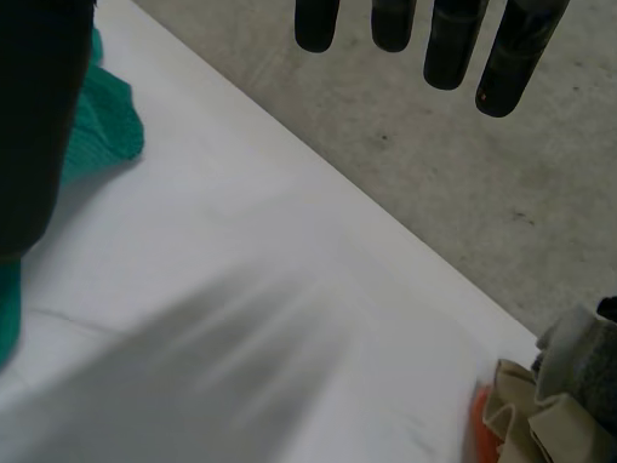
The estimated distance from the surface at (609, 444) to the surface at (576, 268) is 43.5 cm.
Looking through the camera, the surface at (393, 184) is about 66.4 cm away.
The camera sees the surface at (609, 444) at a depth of 22.0 cm.
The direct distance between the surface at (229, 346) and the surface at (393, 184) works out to 45.0 cm.
